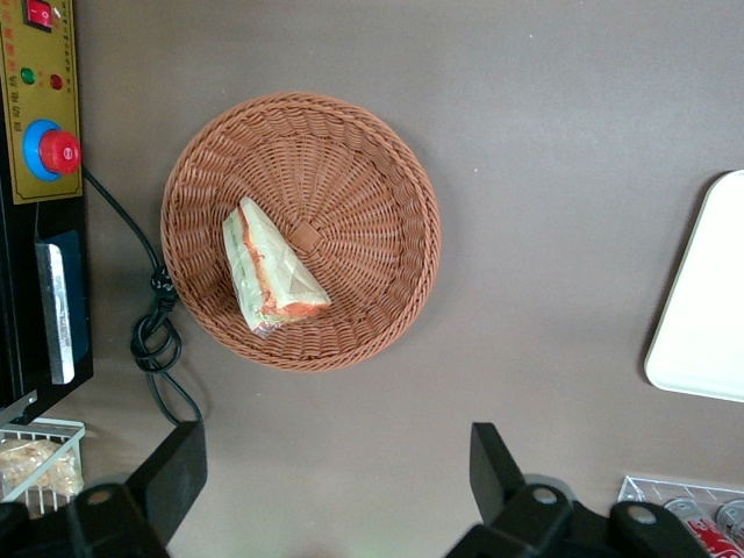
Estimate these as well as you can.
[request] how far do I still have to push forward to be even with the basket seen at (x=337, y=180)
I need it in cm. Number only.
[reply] 34.4
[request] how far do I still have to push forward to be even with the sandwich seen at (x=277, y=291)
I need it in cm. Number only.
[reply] 26.0
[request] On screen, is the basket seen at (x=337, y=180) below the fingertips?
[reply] no
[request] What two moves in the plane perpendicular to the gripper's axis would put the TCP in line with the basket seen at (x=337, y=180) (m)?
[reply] left 0.026; up 0.109
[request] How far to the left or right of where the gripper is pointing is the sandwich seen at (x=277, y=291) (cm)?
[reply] left 7.7
